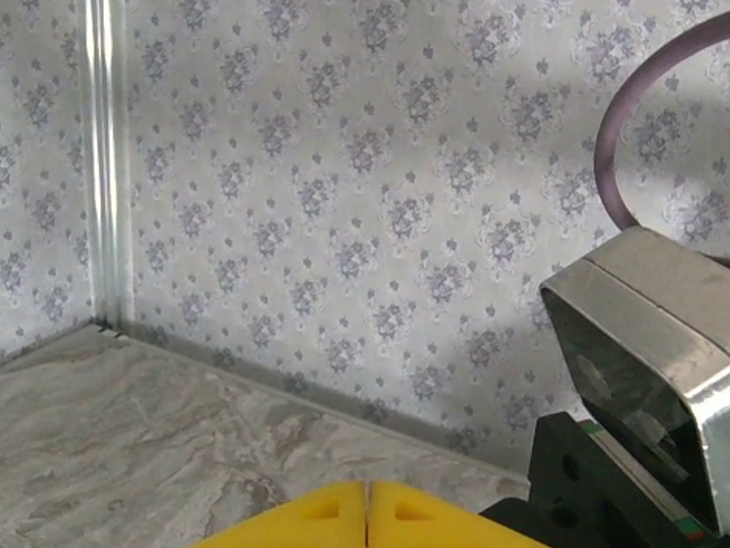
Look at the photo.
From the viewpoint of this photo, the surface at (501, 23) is 59.0cm away.
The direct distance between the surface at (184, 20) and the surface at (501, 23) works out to 37.6cm.
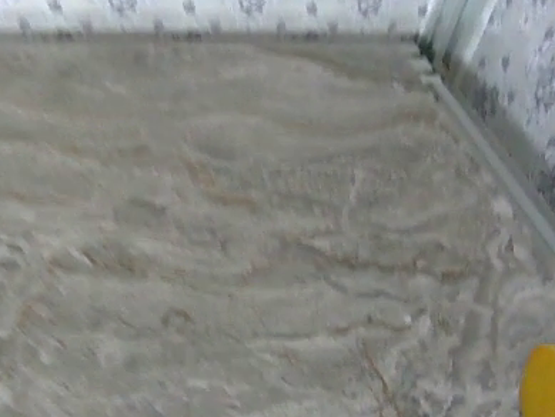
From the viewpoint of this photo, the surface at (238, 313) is 29.6cm away.
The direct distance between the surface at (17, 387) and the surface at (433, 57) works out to 47.2cm.
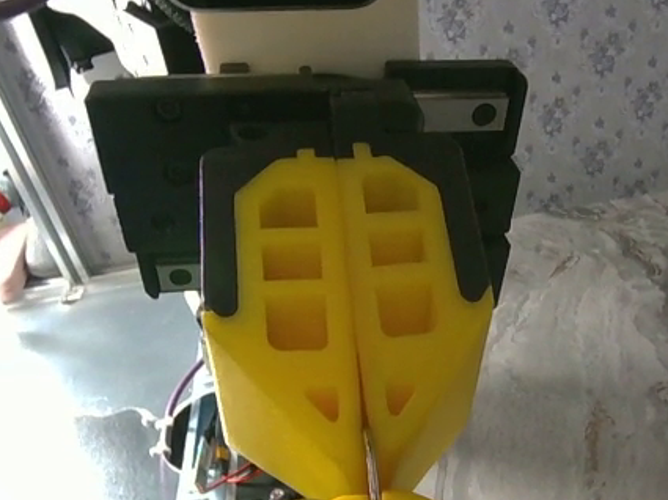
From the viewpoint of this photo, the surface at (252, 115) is 13.9cm away.
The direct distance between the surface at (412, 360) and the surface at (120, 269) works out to 73.6cm.
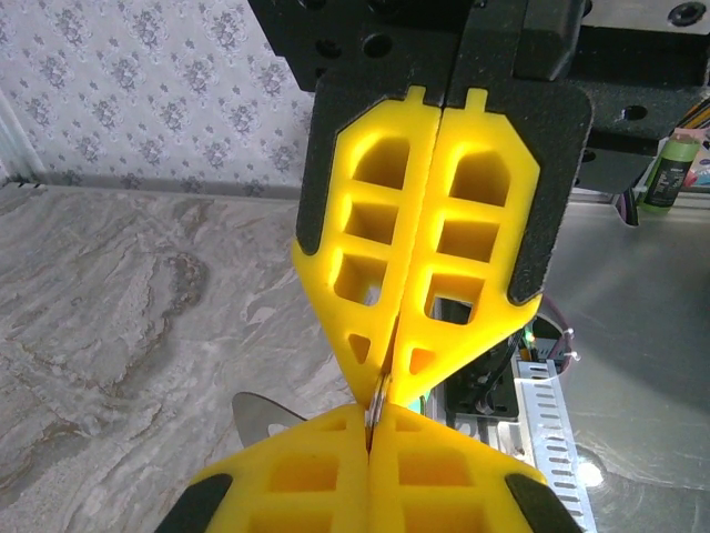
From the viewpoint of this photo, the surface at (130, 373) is 45.5cm away.
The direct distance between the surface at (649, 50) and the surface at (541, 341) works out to 44.0cm.
